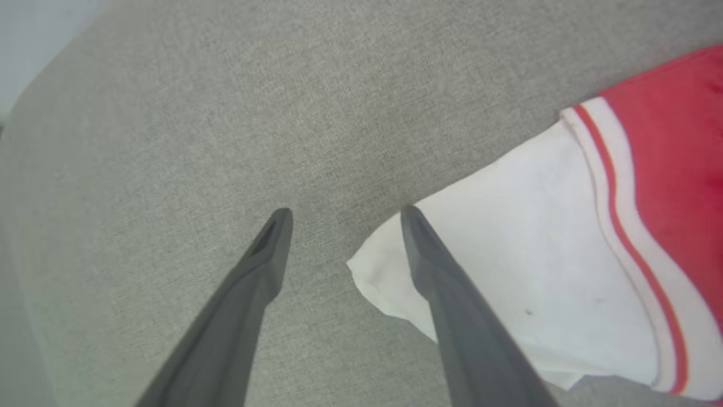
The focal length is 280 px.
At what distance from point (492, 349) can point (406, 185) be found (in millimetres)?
92

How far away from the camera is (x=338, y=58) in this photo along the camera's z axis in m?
0.151

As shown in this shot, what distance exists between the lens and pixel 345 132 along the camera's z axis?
14.8 cm

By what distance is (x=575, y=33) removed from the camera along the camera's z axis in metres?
0.127

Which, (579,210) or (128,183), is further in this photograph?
(128,183)

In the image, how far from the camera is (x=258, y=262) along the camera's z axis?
0.264 feet

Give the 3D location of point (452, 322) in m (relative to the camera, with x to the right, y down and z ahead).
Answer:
(0.022, 0.031, 0.065)

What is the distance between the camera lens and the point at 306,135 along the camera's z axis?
15.2 centimetres

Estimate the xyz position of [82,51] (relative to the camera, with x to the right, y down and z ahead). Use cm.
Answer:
(-21.5, -11.1, 20.1)

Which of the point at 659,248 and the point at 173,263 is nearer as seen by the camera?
the point at 659,248

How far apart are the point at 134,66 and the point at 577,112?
27.2cm

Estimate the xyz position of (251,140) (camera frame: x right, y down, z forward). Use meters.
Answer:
(-0.063, -0.032, 0.160)

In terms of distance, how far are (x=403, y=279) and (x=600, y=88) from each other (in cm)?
13.1

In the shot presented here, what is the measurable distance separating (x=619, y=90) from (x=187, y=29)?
0.249m

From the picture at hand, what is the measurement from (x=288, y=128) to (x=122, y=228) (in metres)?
0.137

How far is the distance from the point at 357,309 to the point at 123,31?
25.2cm

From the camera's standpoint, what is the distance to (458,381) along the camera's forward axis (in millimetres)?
58

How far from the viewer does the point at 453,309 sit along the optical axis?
0.218 feet

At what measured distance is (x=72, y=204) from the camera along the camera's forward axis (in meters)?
0.194

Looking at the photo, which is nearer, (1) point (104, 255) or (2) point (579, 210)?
(2) point (579, 210)

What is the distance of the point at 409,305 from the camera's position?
13.7 cm
